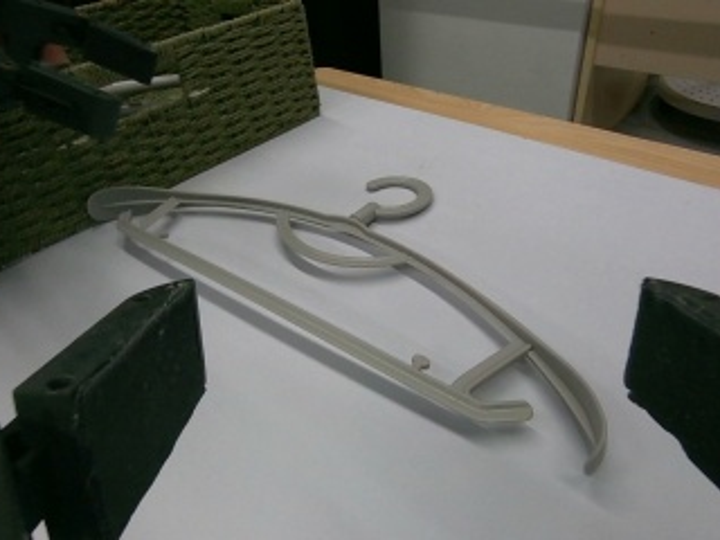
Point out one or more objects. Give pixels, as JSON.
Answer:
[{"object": "hanger", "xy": [345, 280]}]

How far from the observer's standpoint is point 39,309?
1.141 feet

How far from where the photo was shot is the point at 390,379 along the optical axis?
0.27m

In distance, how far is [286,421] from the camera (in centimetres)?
25.4

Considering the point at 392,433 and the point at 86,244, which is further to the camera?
the point at 86,244

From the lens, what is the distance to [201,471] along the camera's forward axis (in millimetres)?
238

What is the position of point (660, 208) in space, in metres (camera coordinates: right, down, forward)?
(0.222, -0.046, 0.355)

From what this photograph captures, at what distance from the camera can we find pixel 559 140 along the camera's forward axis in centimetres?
47.3

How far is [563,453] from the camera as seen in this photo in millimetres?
224

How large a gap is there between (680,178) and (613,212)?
9.5 cm

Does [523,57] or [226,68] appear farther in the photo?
[523,57]

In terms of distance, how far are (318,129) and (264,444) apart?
0.37 meters

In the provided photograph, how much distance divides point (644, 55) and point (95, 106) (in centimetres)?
141.4

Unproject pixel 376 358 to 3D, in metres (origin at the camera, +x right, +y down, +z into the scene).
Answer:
(0.009, 0.048, 0.266)

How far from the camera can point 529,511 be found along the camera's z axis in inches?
8.09

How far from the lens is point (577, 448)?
0.738 ft

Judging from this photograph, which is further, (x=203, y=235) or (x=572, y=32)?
(x=572, y=32)

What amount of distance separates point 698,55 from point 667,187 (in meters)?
1.09
